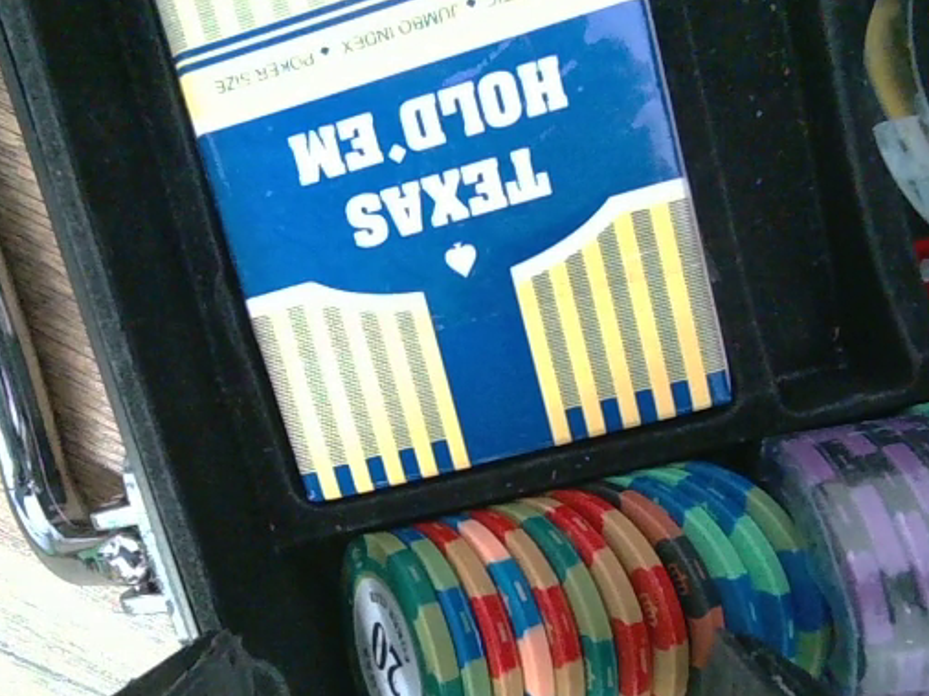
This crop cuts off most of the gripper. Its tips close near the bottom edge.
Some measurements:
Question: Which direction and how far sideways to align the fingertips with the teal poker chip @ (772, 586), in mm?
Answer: Right: 38 millimetres

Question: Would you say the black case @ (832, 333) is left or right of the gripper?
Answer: Right

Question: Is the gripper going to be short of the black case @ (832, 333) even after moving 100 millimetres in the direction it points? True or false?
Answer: False

